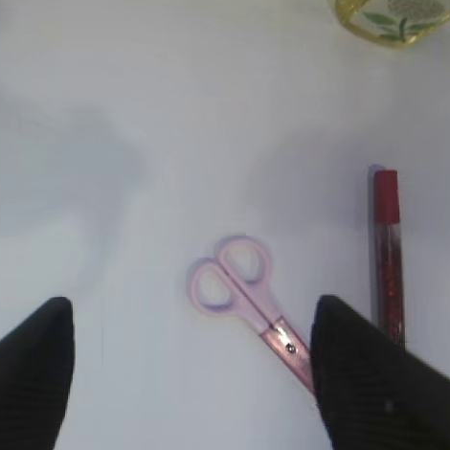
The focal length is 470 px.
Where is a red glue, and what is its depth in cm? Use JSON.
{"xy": [386, 258], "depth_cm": 28.0}
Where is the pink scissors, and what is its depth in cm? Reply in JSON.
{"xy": [248, 297], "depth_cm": 27.8}
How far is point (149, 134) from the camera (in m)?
0.28
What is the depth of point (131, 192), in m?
0.28
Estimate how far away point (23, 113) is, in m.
0.27
